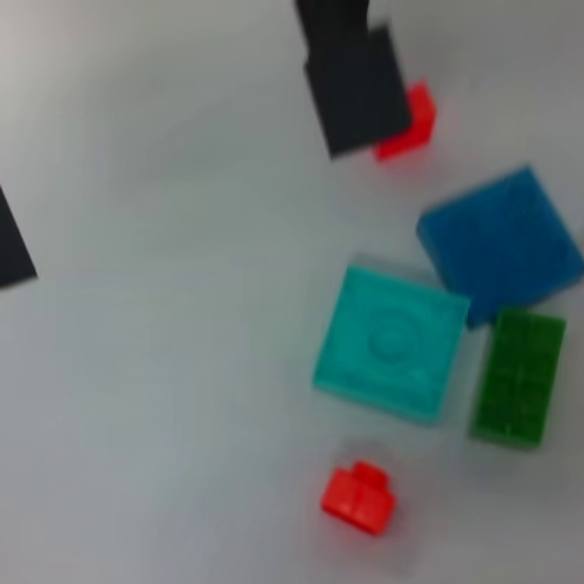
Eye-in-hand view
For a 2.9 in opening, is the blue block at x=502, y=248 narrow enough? yes
